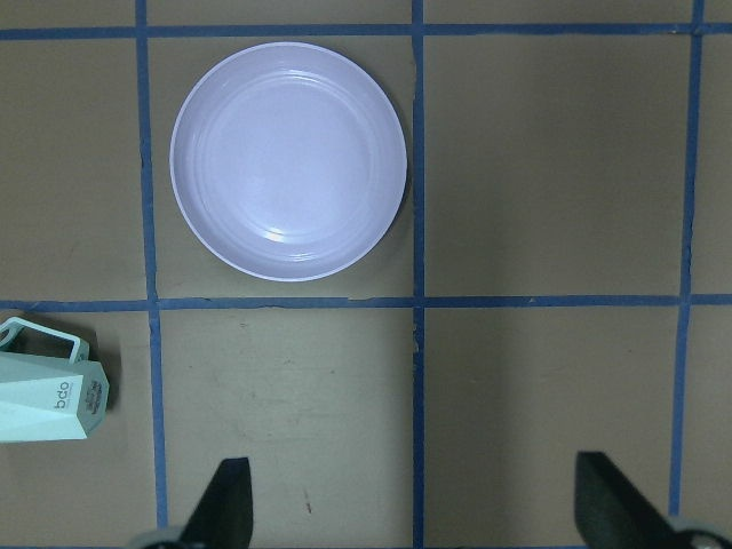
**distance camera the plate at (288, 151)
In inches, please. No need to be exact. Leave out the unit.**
18

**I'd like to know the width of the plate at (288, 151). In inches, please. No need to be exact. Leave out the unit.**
8

